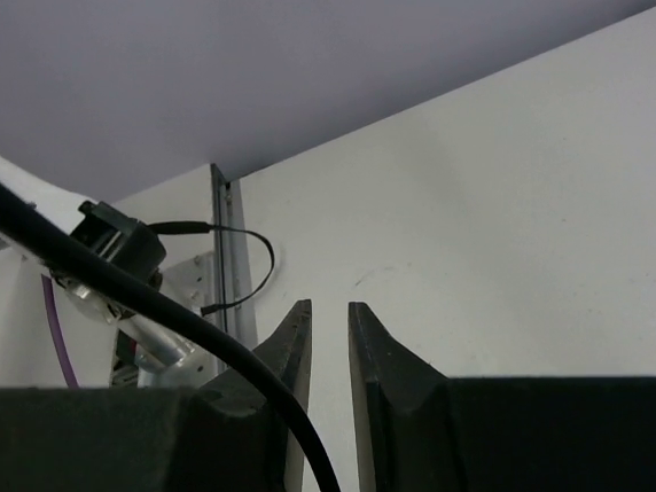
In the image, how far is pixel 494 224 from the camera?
45.1cm

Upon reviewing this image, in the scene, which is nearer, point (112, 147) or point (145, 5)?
point (145, 5)

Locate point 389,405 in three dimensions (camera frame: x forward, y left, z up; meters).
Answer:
(0.062, -0.008, -0.022)

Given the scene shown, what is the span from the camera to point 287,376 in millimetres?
85

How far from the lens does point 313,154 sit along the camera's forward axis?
628 millimetres

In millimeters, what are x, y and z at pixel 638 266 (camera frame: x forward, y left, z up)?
(374, -262, -17)

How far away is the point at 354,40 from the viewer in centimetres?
59.6

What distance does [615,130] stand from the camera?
18.93 inches

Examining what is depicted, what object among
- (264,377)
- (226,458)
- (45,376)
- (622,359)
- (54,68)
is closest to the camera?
(226,458)

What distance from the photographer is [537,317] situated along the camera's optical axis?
1.228ft

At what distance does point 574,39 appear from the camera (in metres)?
0.651

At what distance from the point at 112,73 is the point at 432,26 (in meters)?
0.423

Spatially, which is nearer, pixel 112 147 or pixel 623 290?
pixel 623 290

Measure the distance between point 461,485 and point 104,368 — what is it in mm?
528

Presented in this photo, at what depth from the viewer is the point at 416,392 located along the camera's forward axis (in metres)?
0.074

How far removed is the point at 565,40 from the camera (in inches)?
25.60

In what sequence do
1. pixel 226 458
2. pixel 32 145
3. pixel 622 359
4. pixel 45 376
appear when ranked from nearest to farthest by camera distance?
pixel 226 458
pixel 622 359
pixel 45 376
pixel 32 145

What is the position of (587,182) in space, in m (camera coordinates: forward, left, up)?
(0.447, -0.262, 0.064)

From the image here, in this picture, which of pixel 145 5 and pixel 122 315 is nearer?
pixel 122 315

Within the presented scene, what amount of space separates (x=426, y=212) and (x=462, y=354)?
6.77 inches

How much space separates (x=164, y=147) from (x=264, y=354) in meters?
0.614

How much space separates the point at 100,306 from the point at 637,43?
2.267 feet

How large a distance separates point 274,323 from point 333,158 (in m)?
0.253
